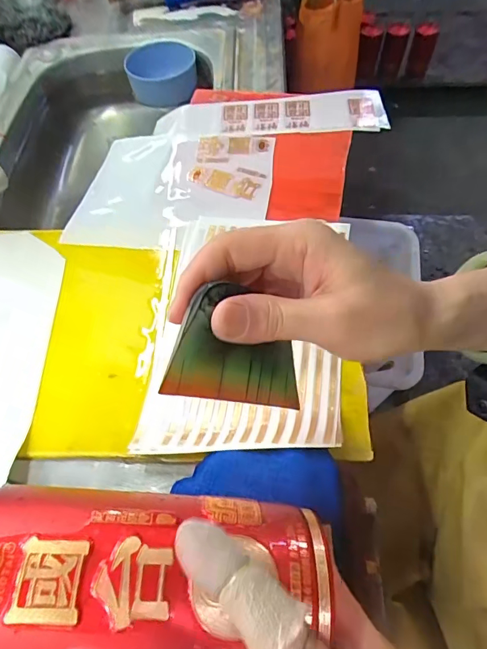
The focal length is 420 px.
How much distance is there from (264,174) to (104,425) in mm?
324

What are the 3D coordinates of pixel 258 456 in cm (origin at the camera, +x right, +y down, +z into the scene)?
(1.0, 8.9, 28.4)

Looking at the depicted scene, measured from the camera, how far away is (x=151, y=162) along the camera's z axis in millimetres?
547

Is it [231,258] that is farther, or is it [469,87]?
[469,87]

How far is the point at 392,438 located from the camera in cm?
38.8

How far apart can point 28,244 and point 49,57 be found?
44.7cm

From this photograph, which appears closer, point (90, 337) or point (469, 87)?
point (90, 337)

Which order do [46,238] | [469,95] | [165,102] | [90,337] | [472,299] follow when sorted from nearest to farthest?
1. [472,299]
2. [90,337]
3. [46,238]
4. [165,102]
5. [469,95]

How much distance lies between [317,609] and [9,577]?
0.13m

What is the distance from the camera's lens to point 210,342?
190mm

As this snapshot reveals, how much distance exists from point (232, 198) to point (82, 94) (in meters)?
0.41

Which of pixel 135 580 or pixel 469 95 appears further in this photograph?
pixel 469 95

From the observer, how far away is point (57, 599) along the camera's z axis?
0.17 meters

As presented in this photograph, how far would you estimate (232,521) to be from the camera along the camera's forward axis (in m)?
0.20

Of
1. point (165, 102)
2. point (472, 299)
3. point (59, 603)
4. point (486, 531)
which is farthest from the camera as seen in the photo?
point (165, 102)

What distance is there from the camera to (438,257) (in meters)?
1.21

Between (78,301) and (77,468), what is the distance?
0.16 meters

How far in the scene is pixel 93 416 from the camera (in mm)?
350

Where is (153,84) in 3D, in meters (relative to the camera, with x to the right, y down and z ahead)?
(-0.140, -0.373, 0.654)

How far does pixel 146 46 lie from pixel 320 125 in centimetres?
37.4

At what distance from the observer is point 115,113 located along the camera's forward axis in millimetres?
717

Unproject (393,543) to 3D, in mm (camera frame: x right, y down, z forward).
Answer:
(123, 179, 345)

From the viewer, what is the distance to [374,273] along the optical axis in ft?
0.67
